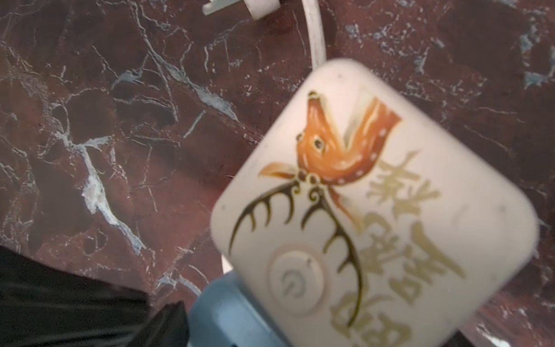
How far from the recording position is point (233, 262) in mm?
78

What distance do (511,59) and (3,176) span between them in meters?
0.361

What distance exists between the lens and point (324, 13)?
153 mm

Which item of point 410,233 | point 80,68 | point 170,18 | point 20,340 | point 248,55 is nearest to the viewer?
point 410,233

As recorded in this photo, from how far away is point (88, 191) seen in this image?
227 millimetres

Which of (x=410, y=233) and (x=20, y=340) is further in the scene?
(x=20, y=340)

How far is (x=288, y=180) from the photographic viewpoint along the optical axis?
0.234ft

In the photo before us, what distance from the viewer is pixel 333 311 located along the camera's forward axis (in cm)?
6.7

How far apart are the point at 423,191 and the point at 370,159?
1.2 cm

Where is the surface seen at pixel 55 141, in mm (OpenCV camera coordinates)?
(-168, -24, 241)

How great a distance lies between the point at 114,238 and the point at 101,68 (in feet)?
0.367

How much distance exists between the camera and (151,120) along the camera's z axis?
202 millimetres

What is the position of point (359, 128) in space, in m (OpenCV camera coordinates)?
(0.018, -0.009, 0.064)

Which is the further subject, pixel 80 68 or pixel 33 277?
pixel 80 68

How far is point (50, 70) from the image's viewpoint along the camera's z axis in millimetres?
241

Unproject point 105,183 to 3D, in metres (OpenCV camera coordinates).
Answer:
(-0.119, 0.005, 0.220)

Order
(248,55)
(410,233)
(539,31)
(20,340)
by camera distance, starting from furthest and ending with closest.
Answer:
1. (248,55)
2. (539,31)
3. (20,340)
4. (410,233)

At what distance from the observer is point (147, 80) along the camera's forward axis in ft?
0.665

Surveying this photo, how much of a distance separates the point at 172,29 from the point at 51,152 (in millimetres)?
136

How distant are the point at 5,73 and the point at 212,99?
0.688 feet

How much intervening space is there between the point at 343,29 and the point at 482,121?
7.8 centimetres

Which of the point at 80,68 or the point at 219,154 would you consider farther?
the point at 80,68

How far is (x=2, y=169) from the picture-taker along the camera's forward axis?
26.7 cm
